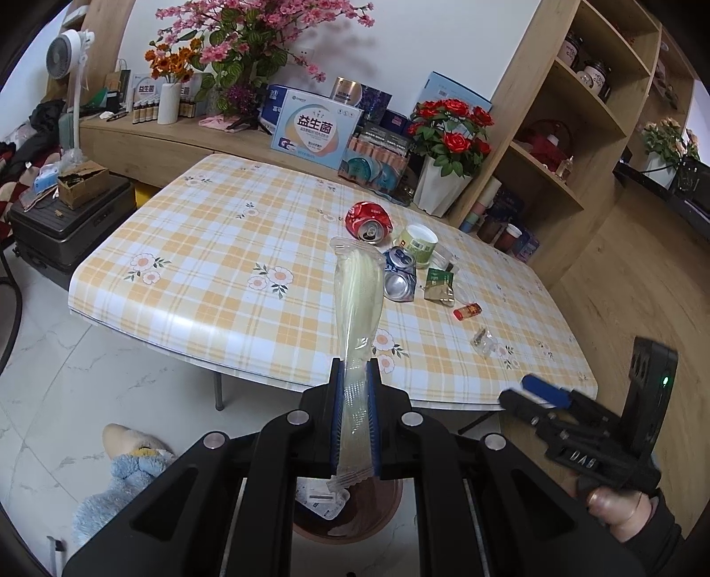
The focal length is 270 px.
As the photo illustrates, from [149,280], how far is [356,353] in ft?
1.06

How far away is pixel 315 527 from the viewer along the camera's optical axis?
45.8cm

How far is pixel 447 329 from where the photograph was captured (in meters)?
0.45

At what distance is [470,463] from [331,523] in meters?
0.65

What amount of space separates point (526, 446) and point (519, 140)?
1.21m

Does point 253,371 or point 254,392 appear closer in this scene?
point 253,371

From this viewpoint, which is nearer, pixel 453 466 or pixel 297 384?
pixel 453 466

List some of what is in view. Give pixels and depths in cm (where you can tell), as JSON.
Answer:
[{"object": "brown trash bin", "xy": [377, 509], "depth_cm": 44.1}, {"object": "suitcase", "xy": [67, 222]}, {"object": "slipper", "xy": [128, 443]}, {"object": "long clear plastic wrapper", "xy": [358, 302]}]

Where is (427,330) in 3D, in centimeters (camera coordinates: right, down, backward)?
(11.9, 5.8, -42.9)

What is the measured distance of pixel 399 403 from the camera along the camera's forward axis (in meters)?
0.09

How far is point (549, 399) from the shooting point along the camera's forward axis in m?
0.21

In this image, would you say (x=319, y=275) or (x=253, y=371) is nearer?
(x=253, y=371)

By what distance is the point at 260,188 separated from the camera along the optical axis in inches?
22.02

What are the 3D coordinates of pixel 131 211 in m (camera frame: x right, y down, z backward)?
(-0.911, -0.343, -0.809)

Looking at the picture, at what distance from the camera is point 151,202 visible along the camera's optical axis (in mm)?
400

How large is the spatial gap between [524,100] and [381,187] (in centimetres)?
58.4

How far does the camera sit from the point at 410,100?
91.6cm

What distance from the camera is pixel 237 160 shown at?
634 mm
